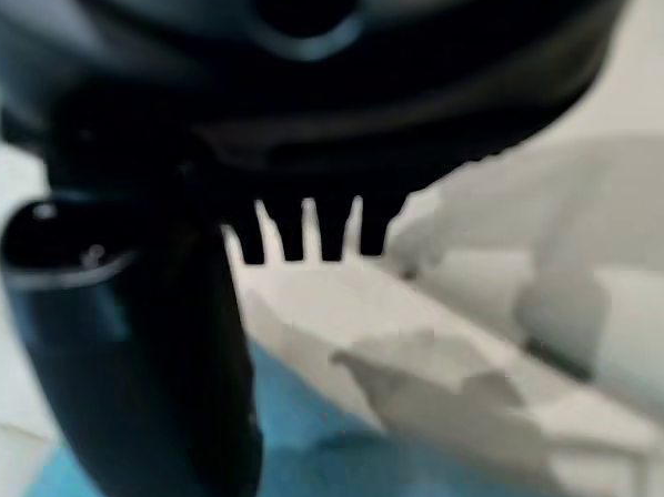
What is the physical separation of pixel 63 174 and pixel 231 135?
28mm

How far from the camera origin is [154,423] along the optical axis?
6.5 cm

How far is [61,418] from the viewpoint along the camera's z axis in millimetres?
63

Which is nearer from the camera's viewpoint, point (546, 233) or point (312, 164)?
point (312, 164)

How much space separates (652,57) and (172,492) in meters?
0.26

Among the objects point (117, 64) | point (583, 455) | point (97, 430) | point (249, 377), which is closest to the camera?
point (117, 64)

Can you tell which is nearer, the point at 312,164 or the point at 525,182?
the point at 312,164

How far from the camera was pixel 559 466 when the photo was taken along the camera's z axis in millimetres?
182

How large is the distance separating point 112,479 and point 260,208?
0.283 feet

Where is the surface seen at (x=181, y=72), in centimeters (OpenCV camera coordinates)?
(-2.0, -2.3, 4.5)

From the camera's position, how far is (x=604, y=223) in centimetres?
16.4

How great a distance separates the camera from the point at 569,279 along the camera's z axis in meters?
0.17

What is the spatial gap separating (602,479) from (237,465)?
0.20m

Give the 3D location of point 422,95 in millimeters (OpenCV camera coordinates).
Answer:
(13, -22, 50)

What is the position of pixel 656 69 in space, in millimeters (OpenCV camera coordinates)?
(155, -86, 163)

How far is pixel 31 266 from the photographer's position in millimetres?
53

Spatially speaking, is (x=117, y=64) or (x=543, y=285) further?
(x=543, y=285)

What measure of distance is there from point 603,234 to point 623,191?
2.1cm

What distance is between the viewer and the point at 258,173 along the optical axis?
6.6cm

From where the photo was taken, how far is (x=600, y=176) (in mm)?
168

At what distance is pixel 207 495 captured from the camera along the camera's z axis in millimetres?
79

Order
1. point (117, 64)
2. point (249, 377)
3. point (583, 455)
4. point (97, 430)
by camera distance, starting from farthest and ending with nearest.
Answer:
1. point (583, 455)
2. point (249, 377)
3. point (97, 430)
4. point (117, 64)

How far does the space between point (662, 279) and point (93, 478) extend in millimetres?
215
